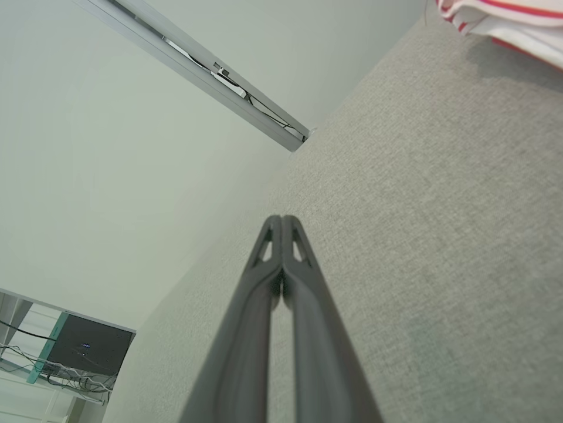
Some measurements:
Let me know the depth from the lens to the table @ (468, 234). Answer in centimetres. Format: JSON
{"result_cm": 14}
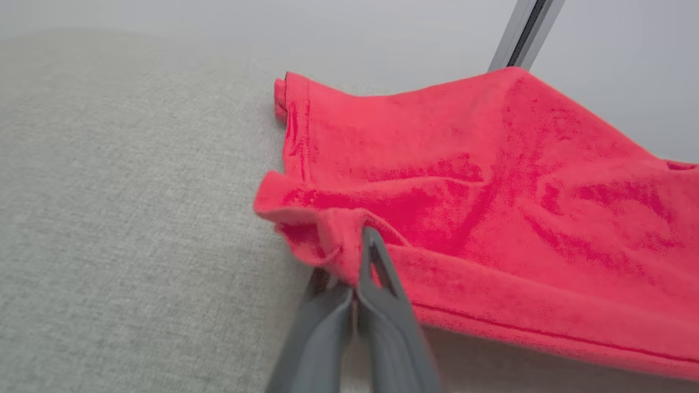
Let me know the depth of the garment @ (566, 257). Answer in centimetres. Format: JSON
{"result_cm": 20}
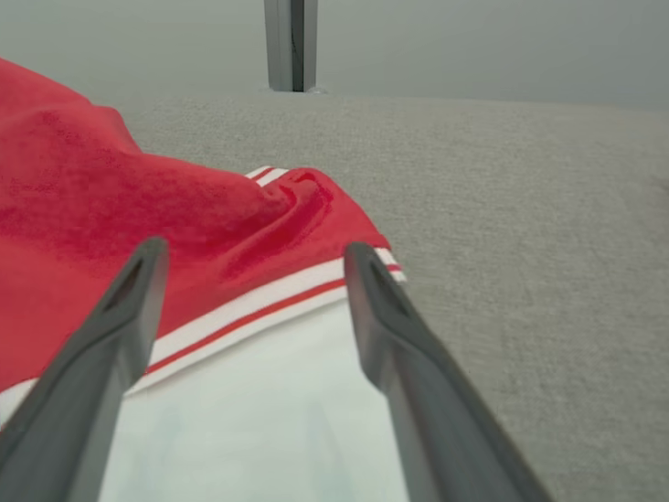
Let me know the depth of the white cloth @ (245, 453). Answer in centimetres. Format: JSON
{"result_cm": 14}
